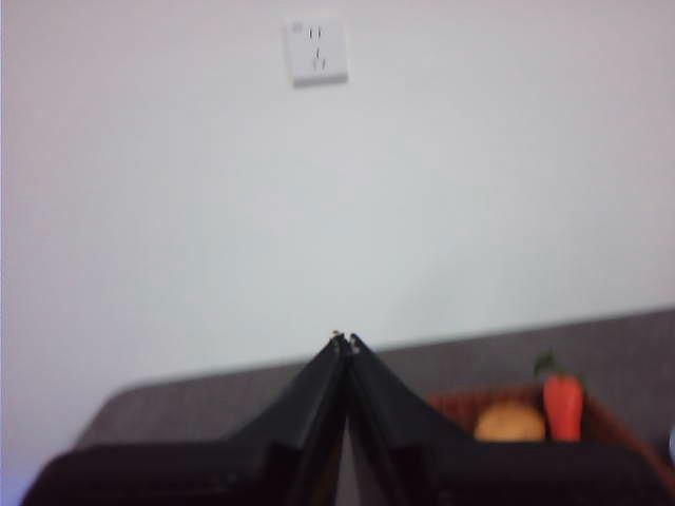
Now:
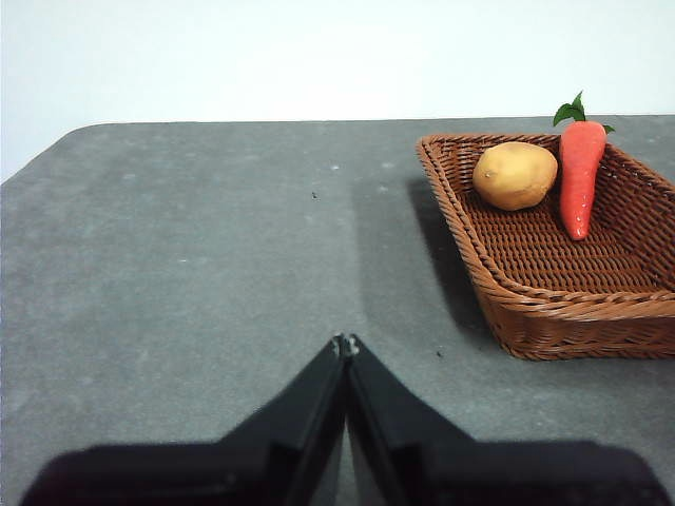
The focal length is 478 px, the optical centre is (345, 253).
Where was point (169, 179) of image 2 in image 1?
hidden
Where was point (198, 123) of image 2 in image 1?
[222, 371]
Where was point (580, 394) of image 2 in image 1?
out of view
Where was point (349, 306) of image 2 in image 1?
out of view
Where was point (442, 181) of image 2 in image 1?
hidden
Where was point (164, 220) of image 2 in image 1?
out of view
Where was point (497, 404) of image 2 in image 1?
out of view
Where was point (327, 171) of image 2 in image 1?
hidden
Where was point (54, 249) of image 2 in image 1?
out of view
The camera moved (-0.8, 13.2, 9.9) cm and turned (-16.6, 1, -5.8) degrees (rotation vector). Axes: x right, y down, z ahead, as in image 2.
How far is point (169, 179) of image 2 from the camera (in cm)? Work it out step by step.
Match in image 1: hidden, so can't triangulate
Depth by eye: about 52.8 cm
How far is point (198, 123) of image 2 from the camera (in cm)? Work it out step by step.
Match in image 1: (222, 371)
Lens distortion: small
With the camera's turn undone = (222, 371) rotated by (16.6, -1, 5.8) degrees = (212, 218)
Shift in y = 218 - 123 = 95 px
Pixels from centre = 218 - 253 = -35 px
Depth = (focal length * move down - pixels from centre * move ahead) / shift = (478 * 13.2 - (-35) * 9.9) / 95 = (6309.6 - (-346.5)) / 95 = 6656.1 / 95 = 70.1 cm
